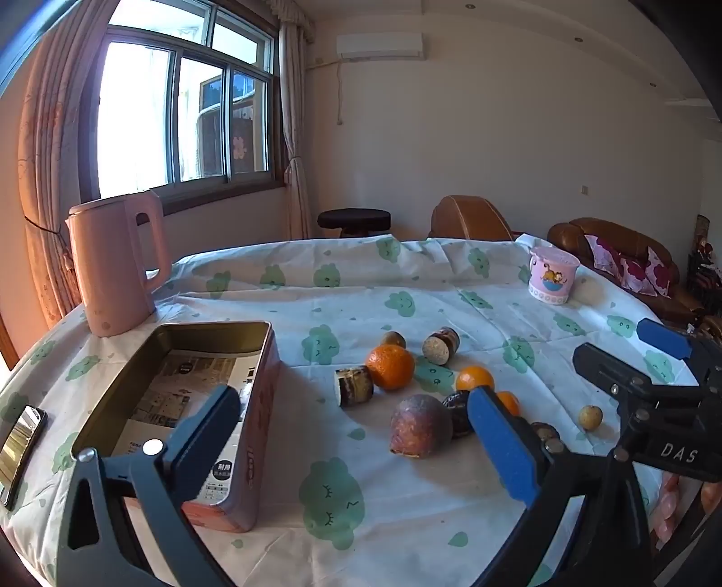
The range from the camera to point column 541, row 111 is 5.4 ft.
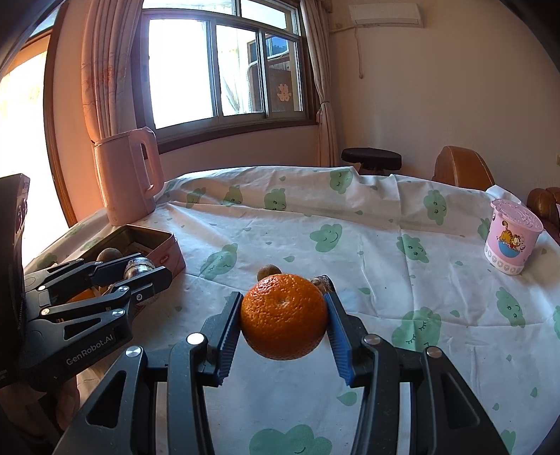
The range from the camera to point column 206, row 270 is 0.8 ft.
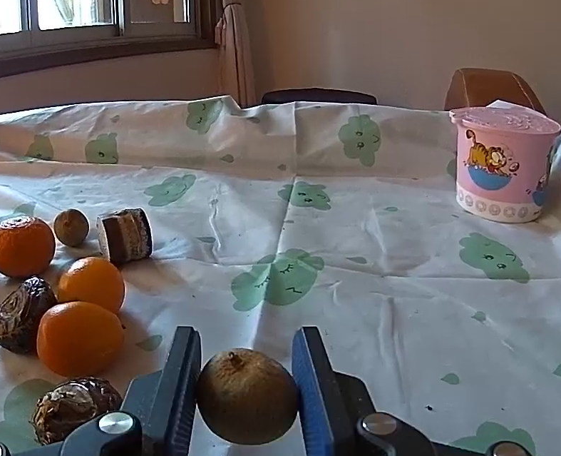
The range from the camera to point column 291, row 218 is 1.1 ft.
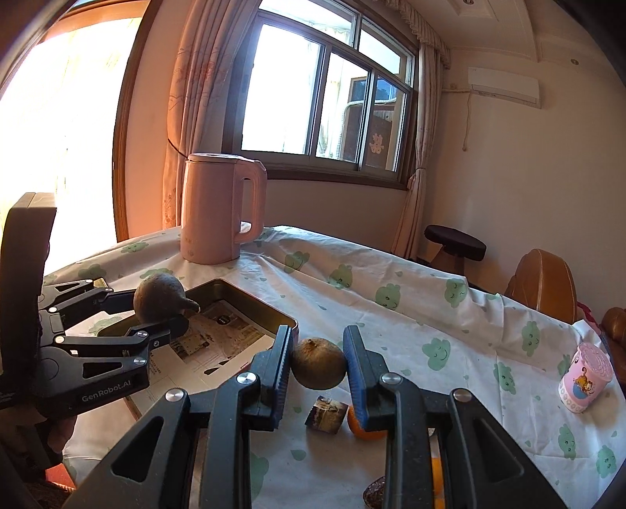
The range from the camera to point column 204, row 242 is 1.4 ft.
